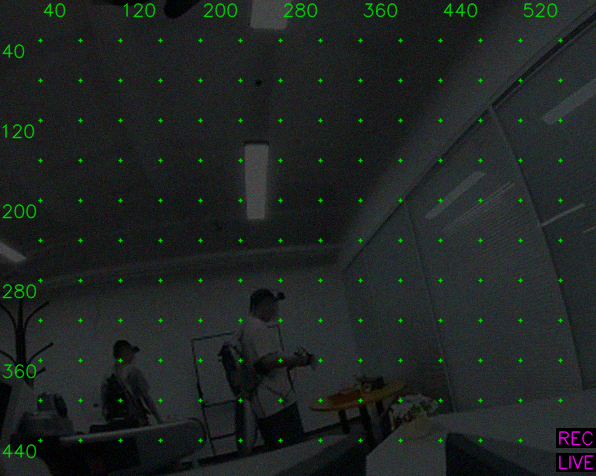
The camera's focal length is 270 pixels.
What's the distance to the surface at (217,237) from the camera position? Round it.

4.7 meters.

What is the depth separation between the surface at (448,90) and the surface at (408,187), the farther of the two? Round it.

0.5 meters.

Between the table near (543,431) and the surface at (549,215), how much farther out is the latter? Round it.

0.5 meters.

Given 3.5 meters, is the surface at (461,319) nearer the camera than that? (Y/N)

Y.

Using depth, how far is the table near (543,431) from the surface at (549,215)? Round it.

1.0 meters.

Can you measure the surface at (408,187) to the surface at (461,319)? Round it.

1.2 meters.

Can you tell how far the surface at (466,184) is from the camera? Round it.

1.6 meters.

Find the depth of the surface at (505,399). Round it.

1.1 meters.

